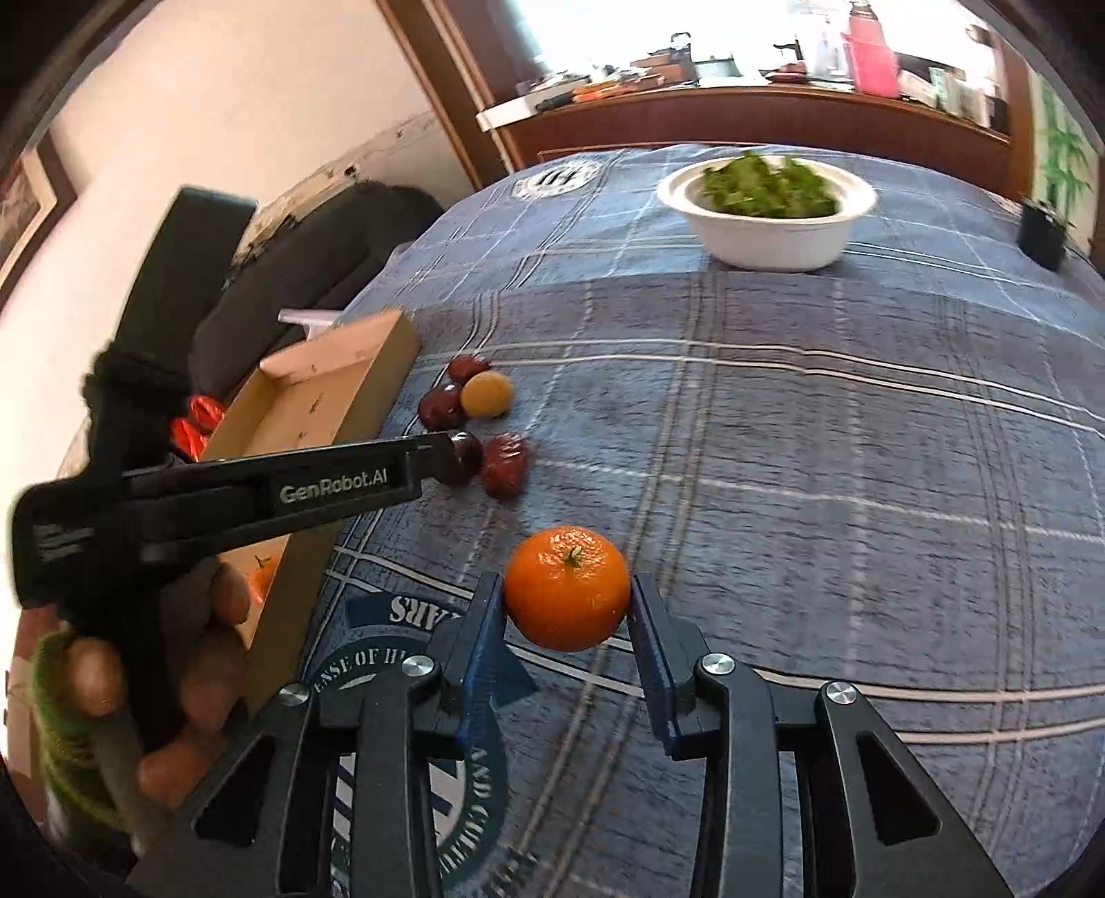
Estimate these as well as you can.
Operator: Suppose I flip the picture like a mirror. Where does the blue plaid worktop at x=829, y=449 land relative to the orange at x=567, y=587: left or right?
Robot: left
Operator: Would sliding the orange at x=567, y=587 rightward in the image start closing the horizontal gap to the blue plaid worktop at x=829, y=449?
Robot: yes
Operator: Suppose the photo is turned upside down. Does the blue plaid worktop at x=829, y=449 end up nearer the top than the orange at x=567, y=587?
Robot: no
